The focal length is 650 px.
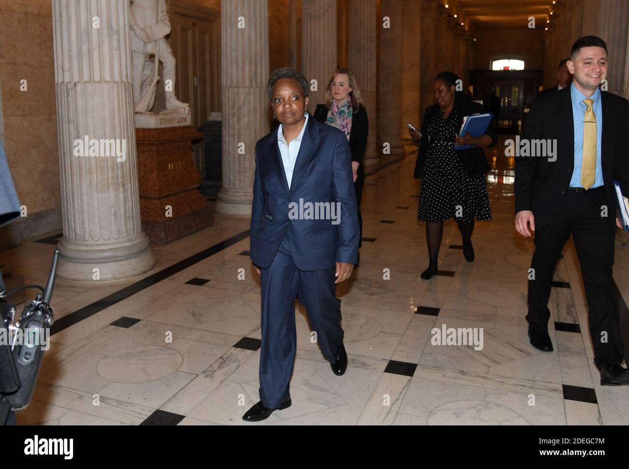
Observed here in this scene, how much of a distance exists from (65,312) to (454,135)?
355 centimetres

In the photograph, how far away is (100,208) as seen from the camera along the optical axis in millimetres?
5816

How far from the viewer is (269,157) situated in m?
3.26

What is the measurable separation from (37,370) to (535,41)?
37773 mm

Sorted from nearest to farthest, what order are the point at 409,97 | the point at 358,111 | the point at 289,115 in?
1. the point at 289,115
2. the point at 358,111
3. the point at 409,97

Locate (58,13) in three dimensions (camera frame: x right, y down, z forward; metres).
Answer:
(-2.20, -1.89, 5.59)

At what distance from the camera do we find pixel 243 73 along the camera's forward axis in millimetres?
8781

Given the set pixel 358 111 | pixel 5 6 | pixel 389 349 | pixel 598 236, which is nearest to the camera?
pixel 598 236

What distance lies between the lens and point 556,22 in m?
24.5

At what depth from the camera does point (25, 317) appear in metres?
1.97

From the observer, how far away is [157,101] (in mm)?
10703

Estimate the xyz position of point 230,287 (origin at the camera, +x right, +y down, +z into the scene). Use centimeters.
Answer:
(-75, 47, 579)

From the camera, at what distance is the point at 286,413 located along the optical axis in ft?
11.5

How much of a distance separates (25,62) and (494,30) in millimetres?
32964

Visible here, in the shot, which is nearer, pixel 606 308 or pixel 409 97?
pixel 606 308

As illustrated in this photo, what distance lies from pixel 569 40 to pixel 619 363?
706 inches

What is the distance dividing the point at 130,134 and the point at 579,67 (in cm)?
394

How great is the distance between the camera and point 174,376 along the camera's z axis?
3955 mm

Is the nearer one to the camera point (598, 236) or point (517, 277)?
point (598, 236)

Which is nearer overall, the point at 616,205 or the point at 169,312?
the point at 616,205

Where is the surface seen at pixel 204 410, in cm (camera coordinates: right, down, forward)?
(-59, 95, 351)

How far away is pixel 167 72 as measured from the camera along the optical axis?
802 centimetres

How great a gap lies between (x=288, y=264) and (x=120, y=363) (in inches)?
62.8
